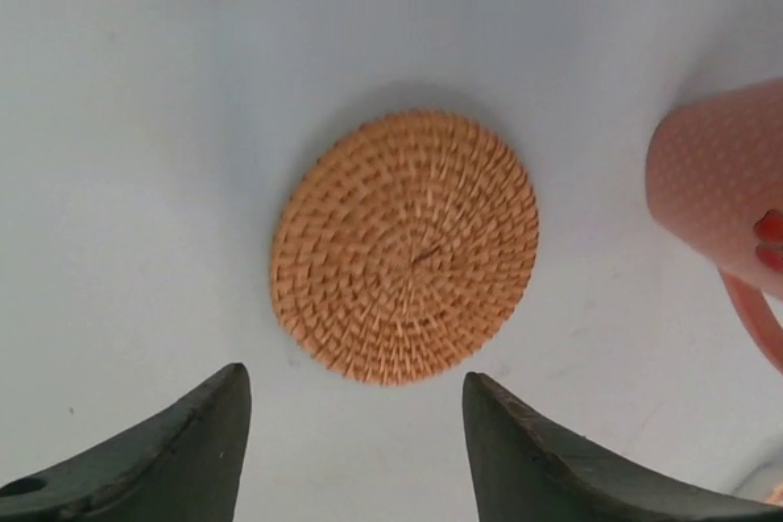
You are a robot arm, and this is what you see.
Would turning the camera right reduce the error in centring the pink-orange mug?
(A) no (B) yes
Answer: (B)
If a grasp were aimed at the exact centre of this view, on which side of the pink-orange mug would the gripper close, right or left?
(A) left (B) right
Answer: (A)
